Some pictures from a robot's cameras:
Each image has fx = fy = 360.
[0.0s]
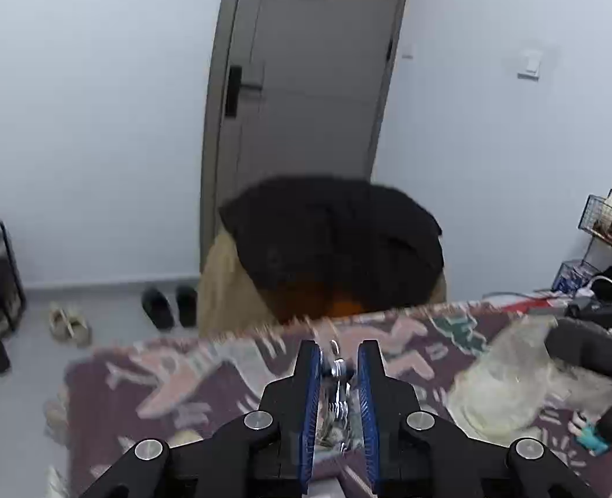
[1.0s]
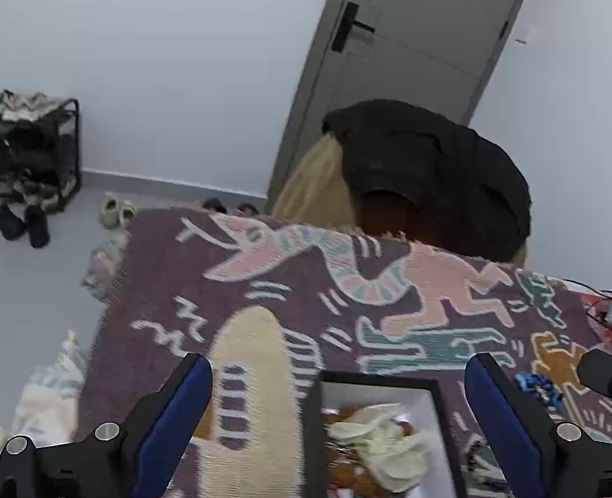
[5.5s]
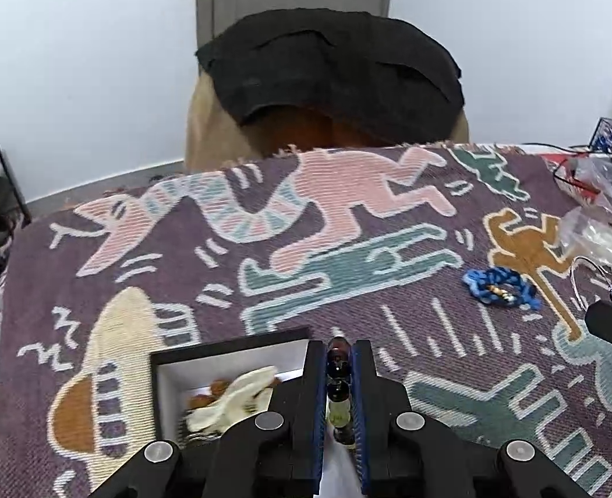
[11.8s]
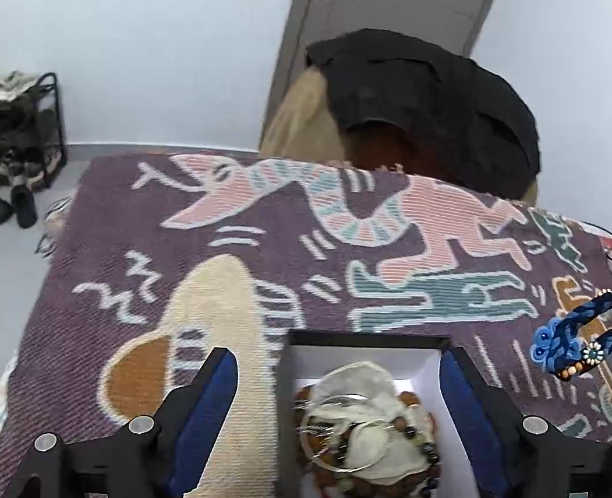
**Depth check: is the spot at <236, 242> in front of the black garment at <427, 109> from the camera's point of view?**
Yes

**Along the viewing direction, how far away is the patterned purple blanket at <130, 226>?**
~0.29 m

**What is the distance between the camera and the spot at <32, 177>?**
~1.25 m

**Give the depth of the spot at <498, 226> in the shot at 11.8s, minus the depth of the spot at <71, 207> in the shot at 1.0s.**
-1.07 m

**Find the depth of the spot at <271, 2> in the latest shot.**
~1.22 m

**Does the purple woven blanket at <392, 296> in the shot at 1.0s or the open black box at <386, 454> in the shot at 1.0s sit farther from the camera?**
The purple woven blanket

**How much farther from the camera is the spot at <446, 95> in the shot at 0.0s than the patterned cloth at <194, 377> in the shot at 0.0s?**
~0.87 m

